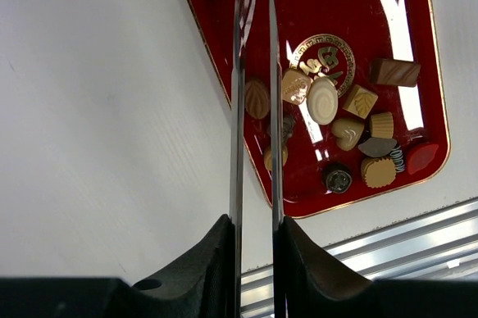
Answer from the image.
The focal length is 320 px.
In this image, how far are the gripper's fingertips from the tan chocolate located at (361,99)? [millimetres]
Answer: Roughly 165 mm.
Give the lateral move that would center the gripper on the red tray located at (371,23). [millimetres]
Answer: My estimate is 91 mm to the right.
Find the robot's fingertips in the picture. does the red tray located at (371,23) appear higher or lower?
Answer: In the picture, the red tray located at (371,23) appears higher than the robot's fingertips.
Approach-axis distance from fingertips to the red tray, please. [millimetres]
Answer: 179 mm or so.
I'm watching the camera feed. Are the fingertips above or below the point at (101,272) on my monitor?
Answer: In the image, the fingertips are above the point at (101,272).
